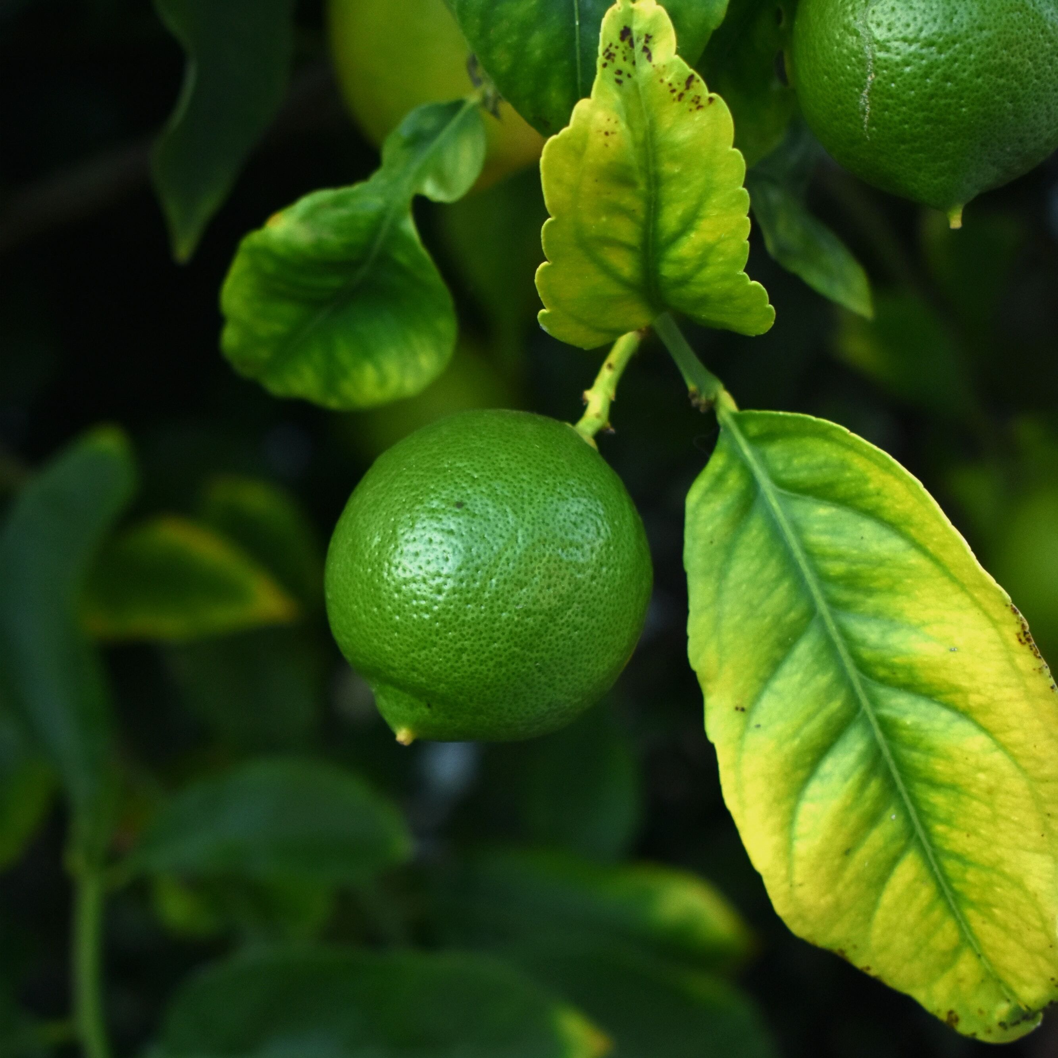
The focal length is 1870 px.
- Please report the distance between the lens and the leaf midrib seen at [858, 685].
- 26.4 cm
- camera to the green lime fruit seen at [488, 579] longer than camera to the yellow-green leaf seen at [180, 585]?
- no
- How much distance separates the camera from the green leaf seen at [593, 907]?
- 46.2 cm
- Depth-wise, which is further back, the spot at [935, 349] or the spot at [733, 739]?
- the spot at [935, 349]
- Distance of the spot at [597, 287] relative to the green lime fruit seen at [488, 579]?
- 4.4 cm
- Range to the spot at [564, 395]?
- 50.3 cm
- what is distance of the spot at [597, 287] to the camera
- 26.2 cm
